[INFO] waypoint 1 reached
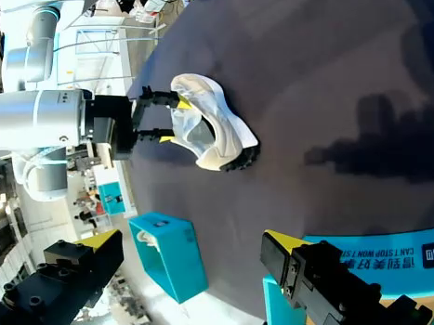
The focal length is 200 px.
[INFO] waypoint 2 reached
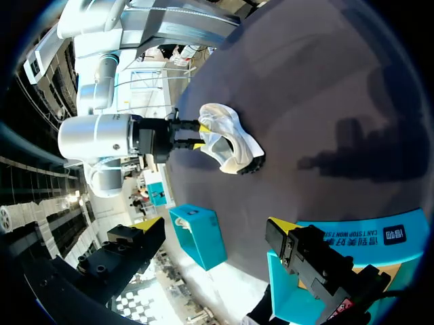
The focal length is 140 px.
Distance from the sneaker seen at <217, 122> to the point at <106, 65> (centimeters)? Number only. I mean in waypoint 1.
424.6
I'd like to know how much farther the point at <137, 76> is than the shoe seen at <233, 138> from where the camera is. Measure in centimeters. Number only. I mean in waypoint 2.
227.3
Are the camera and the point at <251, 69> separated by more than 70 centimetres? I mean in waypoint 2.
No
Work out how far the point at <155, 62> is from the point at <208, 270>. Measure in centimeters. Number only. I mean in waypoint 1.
78.3
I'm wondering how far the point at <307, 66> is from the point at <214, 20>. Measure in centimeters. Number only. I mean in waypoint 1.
26.8
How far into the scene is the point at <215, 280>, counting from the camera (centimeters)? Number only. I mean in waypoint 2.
301.6
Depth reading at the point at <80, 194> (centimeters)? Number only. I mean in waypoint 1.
580.6
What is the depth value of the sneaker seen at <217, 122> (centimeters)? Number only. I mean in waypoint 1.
36.3
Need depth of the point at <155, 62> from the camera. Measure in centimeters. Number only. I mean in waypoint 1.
63.2
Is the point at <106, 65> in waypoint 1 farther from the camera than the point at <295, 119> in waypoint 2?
Yes
